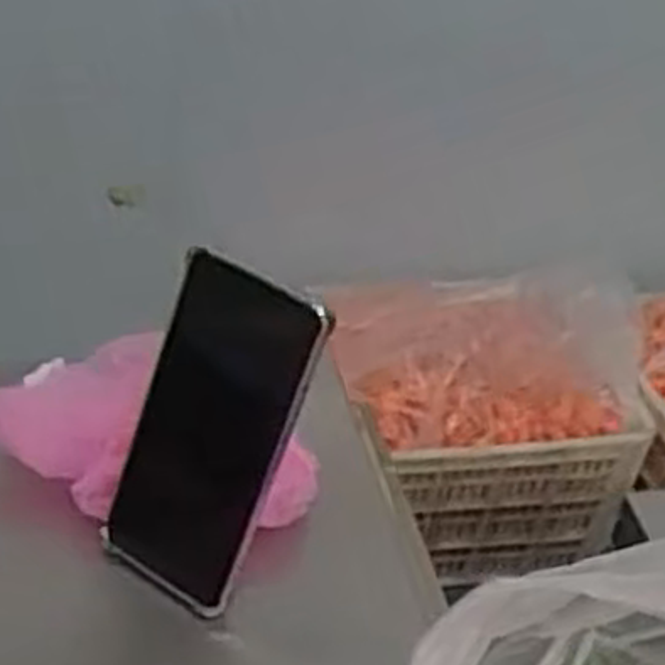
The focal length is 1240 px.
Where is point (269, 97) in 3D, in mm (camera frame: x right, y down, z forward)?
(-73, -261, 1413)

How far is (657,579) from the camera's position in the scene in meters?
0.469

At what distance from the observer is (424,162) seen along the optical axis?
1.555m

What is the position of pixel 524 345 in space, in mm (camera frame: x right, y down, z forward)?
(243, 18, 1629)

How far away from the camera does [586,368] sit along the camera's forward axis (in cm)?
164.1

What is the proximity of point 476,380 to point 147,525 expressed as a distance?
1043 mm

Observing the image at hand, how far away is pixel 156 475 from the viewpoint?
59.6cm

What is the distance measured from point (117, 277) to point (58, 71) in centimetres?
36.2

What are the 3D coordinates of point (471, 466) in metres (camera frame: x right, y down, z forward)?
(0.172, 0.169, 1.571)

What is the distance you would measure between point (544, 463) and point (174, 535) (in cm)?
103.7

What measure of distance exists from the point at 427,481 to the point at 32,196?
0.608 metres

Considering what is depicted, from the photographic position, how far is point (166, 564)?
23.70 inches

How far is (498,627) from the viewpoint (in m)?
0.513

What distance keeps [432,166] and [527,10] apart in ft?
0.968

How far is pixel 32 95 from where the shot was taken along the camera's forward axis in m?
1.385

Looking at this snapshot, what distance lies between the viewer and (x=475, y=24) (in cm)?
131.2

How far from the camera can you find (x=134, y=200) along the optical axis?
1.541 m
